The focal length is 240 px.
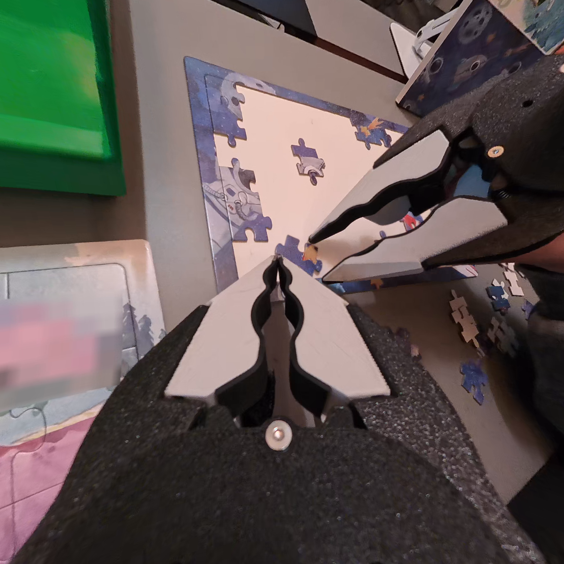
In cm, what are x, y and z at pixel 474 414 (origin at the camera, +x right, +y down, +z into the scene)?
(16.8, 11.6, 20.7)

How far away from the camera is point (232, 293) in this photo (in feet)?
0.33

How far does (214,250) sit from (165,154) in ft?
0.25

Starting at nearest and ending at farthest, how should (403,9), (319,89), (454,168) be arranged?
(454,168) < (319,89) < (403,9)

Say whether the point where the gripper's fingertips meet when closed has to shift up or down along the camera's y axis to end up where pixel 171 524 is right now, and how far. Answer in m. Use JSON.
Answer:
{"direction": "down", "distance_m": 0.055}

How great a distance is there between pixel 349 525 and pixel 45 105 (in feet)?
0.75

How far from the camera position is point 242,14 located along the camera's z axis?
0.25 metres

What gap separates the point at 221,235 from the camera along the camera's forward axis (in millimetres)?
161

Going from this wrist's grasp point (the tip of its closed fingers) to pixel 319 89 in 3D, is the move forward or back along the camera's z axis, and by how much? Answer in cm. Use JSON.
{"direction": "forward", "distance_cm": 11.3}

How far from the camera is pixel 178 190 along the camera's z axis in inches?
6.27

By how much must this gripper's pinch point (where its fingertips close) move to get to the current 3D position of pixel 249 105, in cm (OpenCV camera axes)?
(-2.9, -14.5, 6.0)

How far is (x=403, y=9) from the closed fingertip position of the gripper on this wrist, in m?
3.76

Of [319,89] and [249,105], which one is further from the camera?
[319,89]

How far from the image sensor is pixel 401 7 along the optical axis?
239.5 centimetres

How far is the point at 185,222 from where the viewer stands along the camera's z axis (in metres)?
0.15

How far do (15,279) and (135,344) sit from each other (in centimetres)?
6.0

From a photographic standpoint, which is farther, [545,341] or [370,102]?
[370,102]

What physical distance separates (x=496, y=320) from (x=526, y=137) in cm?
22.5

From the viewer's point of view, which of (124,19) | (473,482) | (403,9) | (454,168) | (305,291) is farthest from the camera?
(403,9)

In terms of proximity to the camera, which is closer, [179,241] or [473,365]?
[179,241]

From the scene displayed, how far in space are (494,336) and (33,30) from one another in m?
0.45

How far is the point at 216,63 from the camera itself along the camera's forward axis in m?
0.21

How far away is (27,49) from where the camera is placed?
145mm

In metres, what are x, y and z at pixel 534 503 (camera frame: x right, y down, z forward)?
(0.203, 0.178, 0.190)

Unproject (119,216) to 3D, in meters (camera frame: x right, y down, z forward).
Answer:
(-0.095, -0.039, 0.139)

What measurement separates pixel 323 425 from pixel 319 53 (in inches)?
15.36

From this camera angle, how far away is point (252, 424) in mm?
134
